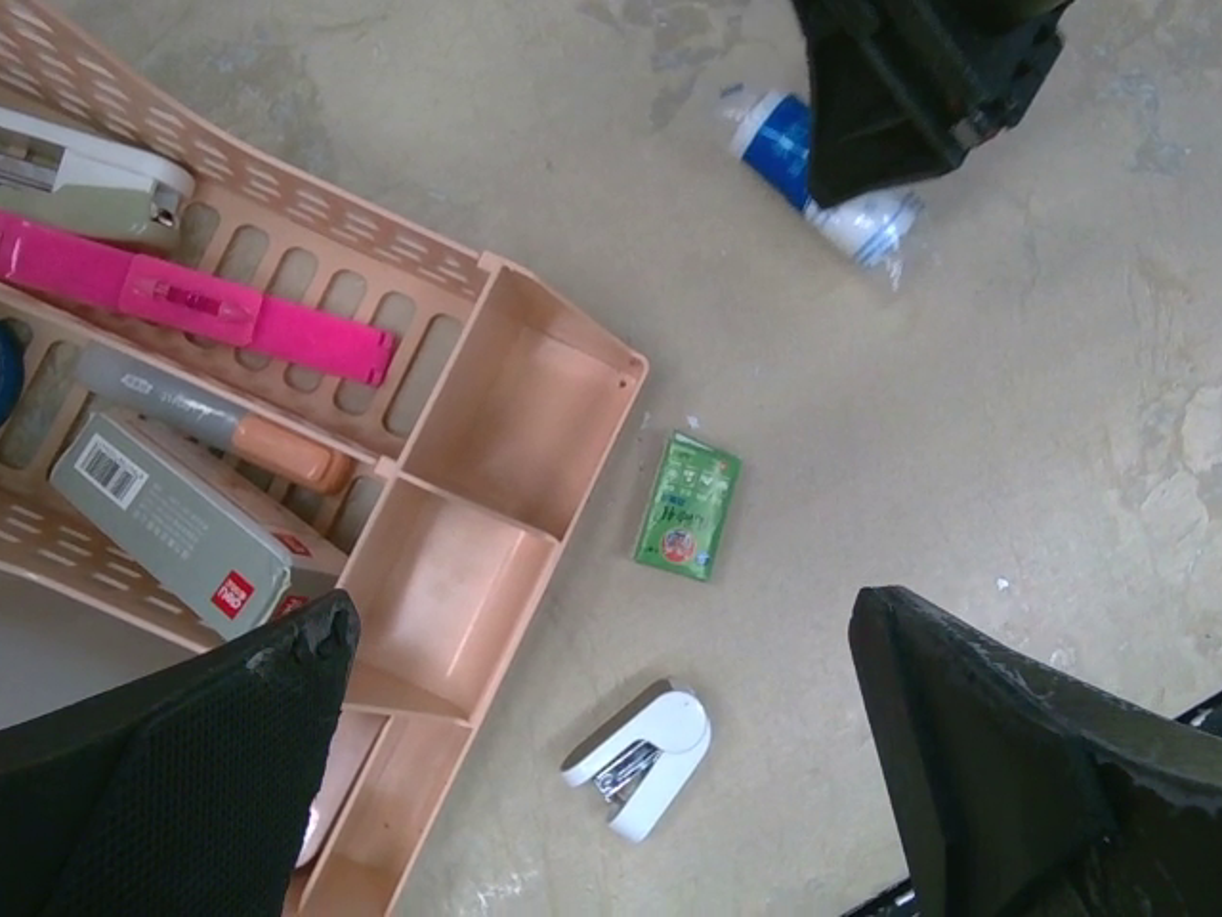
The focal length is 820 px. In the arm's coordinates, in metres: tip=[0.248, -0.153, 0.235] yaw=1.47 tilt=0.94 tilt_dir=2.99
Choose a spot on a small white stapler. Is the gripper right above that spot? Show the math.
Small white stapler: at (642, 753)
Where the gripper would land: (608, 573)
Error right in the picture ~ 0.015 m
Error up in the picture ~ -0.074 m
Picture right, in the arm's axes = (cos(yaw), sin(yaw)) = (cos(1.47), sin(1.47)) = (0.101, 0.995)
Picture up, in the arm's axes = (-sin(yaw), cos(yaw)) = (-0.995, 0.101)
Move = error right * picture right + error up * picture up = 0.015 * (0.101, 0.995) + (-0.074) * (-0.995, 0.101) = (0.075, 0.007) m
New position = tip + move = (0.248, -0.153) + (0.075, 0.007) = (0.323, -0.146) m
Length of the move = sqrt(0.075**2 + 0.007**2) = 0.075 m
Lined up (within 0.02 m)? 0.075 >= 0.02, so no
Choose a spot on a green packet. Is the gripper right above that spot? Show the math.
Green packet: at (699, 472)
Where the gripper would land: (608, 573)
Error right in the picture ~ 0.039 m
Error up in the picture ~ 0.044 m
Picture right, in the arm's axes = (cos(yaw), sin(yaw)) = (cos(1.47), sin(1.47)) = (0.101, 0.995)
Picture up, in the arm's axes = (-sin(yaw), cos(yaw)) = (-0.995, 0.101)
Move = error right * picture right + error up * picture up = 0.039 * (0.101, 0.995) + 0.044 * (-0.995, 0.101) = (-0.040, 0.043) m
New position = tip + move = (0.248, -0.153) + (-0.040, 0.043) = (0.208, -0.110) m
Length of the move = sqrt((-0.040)**2 + 0.043**2) = 0.059 m
Lined up (within 0.02 m)? 0.059 >= 0.02, so no
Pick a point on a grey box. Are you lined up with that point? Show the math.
Grey box: at (220, 543)
Where the gripper would land: (608, 573)
Error right in the picture ~ -0.134 m
Error up in the picture ~ 0.013 m
Picture right, in the arm's axes = (cos(yaw), sin(yaw)) = (cos(1.47), sin(1.47)) = (0.101, 0.995)
Picture up, in the arm's axes = (-sin(yaw), cos(yaw)) = (-0.995, 0.101)
Move = error right * picture right + error up * picture up = -0.134 * (0.101, 0.995) + 0.013 * (-0.995, 0.101) = (-0.026, -0.132) m
New position = tip + move = (0.248, -0.153) + (-0.026, -0.132) = (0.222, -0.285) m
Length of the move = sqrt((-0.026)**2 + (-0.132)**2) = 0.135 m
Lined up (within 0.02 m)? 0.135 >= 0.02, so no
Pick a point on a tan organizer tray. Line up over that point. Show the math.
Tan organizer tray: at (480, 438)
Where the gripper would land: (608, 573)
Error right in the picture ~ -0.057 m
Error up in the picture ~ 0.060 m
Picture right, in the arm's axes = (cos(yaw), sin(yaw)) = (cos(1.47), sin(1.47)) = (0.101, 0.995)
Picture up, in the arm's axes = (-sin(yaw), cos(yaw)) = (-0.995, 0.101)
Move = error right * picture right + error up * picture up = -0.057 * (0.101, 0.995) + 0.060 * (-0.995, 0.101) = (-0.065, -0.051) m
New position = tip + move = (0.248, -0.153) + (-0.065, -0.051) = (0.183, -0.204) m
Length of the move = sqrt((-0.065)**2 + (-0.051)**2) = 0.083 m
Lined up before the move (within 0.02 m)? 0.083 >= 0.02, so no
